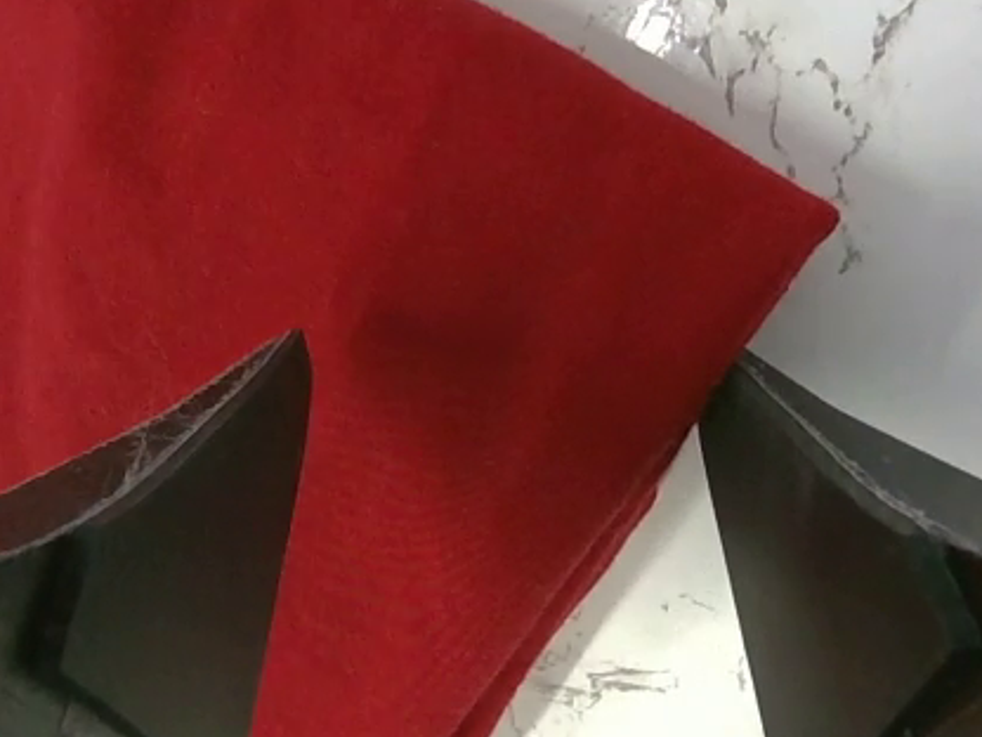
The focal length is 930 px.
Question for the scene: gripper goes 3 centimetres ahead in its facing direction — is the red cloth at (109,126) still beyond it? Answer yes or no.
Yes.
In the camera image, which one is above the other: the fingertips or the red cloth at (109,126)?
The red cloth at (109,126).
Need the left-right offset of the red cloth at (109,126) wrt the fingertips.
7.3 centimetres to the left.
